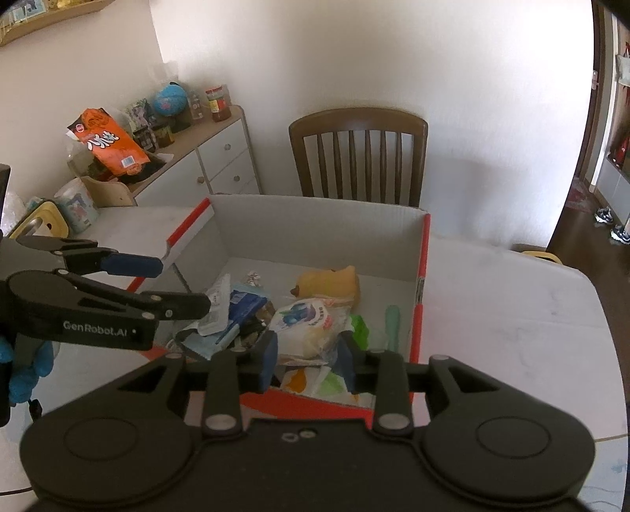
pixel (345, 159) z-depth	0.979 m
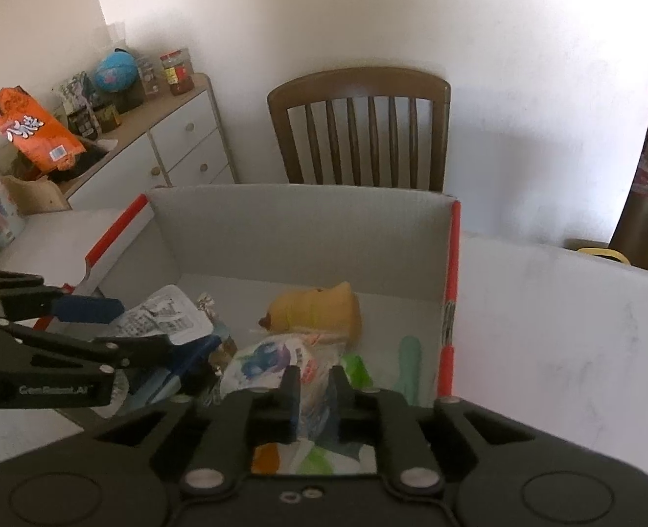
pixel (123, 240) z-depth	0.285 m
